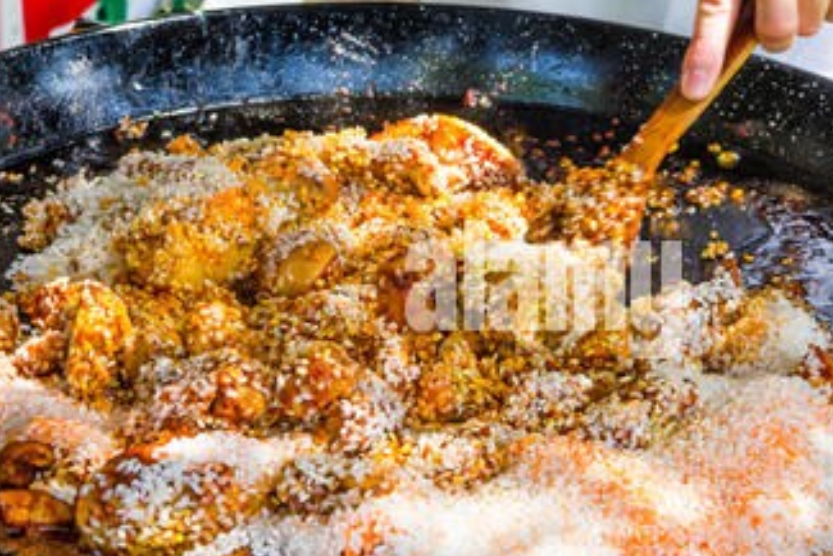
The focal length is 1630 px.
Query: how long is the fried chicken piece located at [175, 493]
(in m) Number only.
Result: 0.098
Query: For this image, determine the depth of the wooden spoon. (in m) Number only.
Result: 0.878
